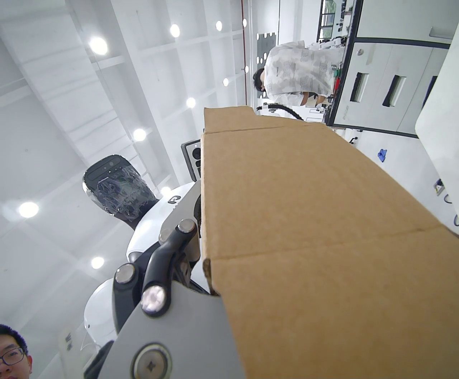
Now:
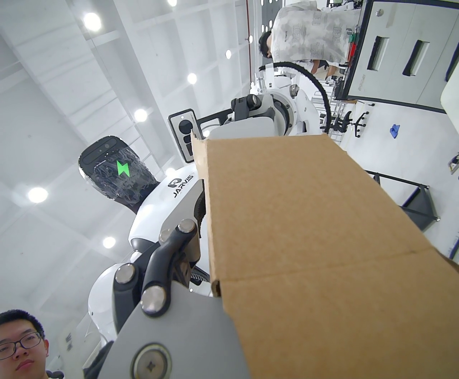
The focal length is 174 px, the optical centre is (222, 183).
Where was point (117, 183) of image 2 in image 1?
[118, 199]
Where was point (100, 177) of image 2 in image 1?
[102, 193]
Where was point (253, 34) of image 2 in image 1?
[249, 65]
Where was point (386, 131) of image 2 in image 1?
[374, 155]
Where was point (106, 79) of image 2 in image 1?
[108, 100]
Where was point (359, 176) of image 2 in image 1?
moved
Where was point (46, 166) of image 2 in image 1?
[40, 181]
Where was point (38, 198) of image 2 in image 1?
[28, 213]
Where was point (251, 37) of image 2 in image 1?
[247, 67]
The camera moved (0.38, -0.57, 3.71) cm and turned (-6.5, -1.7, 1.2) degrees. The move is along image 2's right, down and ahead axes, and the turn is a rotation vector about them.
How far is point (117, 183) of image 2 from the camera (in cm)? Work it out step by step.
Match in image 1: (118, 199)
Lens distortion: small
Without the rotation = (118, 199) rotated by (6.5, 1.7, -1.2) degrees = (125, 181)
Parallax in x = 125 − 117 = 8 px, too small to triangulate
Depth by eye ≈ 49.4 cm
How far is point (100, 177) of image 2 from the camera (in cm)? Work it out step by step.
Match in image 1: (102, 193)
Lens distortion: small
Without the rotation = (102, 193) rotated by (6.5, 1.7, -1.2) degrees = (110, 176)
Parallax in x = 110 − 100 = 10 px
Pixels from centre = 110 − 222 = -112 px
Depth = (focal length × move right − pixels from centre × move ahead) / parallax = (174 × 0.38 − (-112) × 3.71) / 10 = (66.12 − (-415.52)) / 10 = 481.64 / 10 = 48.2 cm
